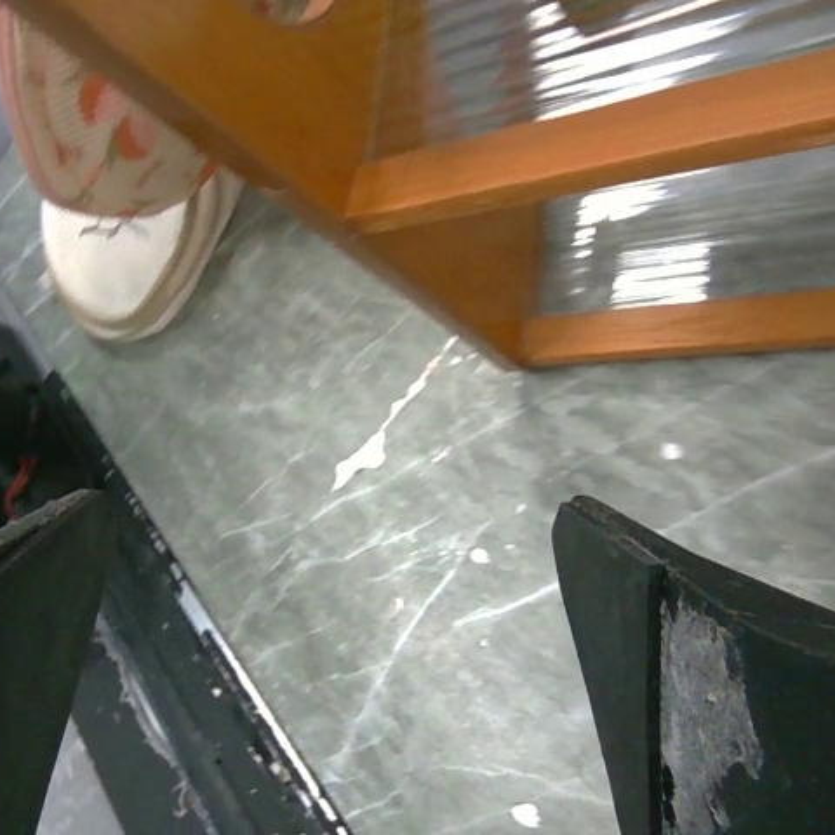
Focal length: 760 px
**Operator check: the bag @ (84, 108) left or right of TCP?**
left

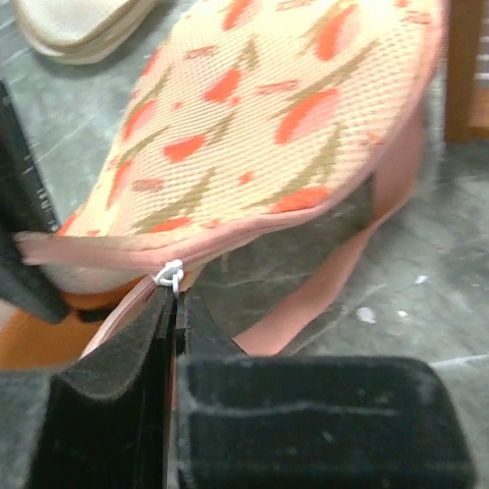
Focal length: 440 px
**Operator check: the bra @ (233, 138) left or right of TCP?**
right

